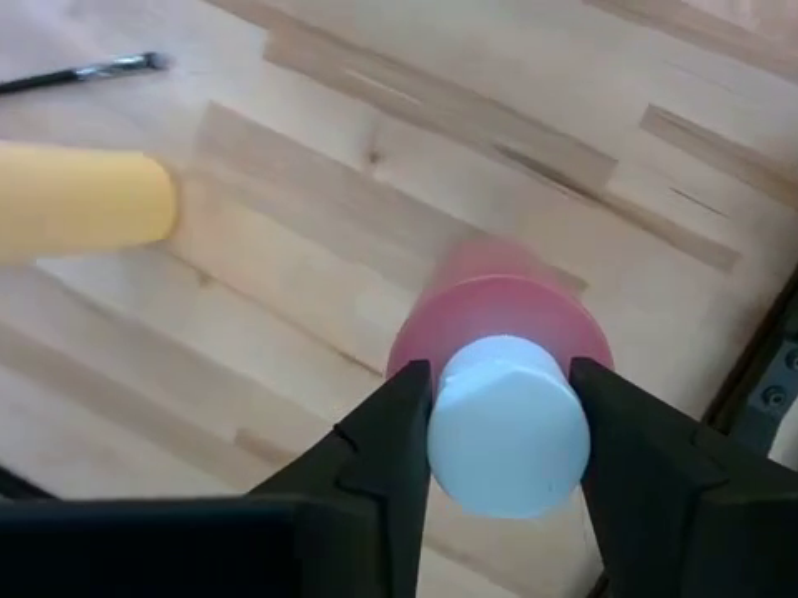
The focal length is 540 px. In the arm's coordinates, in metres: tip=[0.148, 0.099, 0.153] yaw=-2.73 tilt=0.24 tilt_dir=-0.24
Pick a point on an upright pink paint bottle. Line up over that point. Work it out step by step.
Upright pink paint bottle: at (496, 324)
Going straight down, the gripper lands at: (511, 387)
Offset right in the picture ≈ -0.003 m
Offset up in the picture ≈ 0.012 m
Picture right, in the arm's axes = (cos(yaw), sin(yaw)) = (cos(-2.73), sin(-2.73)) = (-0.916, -0.400)
Picture up, in the arm's axes = (-sin(yaw), cos(yaw)) = (0.400, -0.916)
Move = offset right × picture right + offset up × picture up = -0.003 × (-0.916, -0.400) + 0.012 × (0.400, -0.916) = (0.008, -0.010) m
New position = tip + move = (0.148, 0.099) + (0.008, -0.010) = (0.156, 0.089) m
Distance to move = √(0.008² + (-0.010)²) = 0.013 m
Lined up before moving (within 0.02 m)? 0.013 < 0.02, so yes
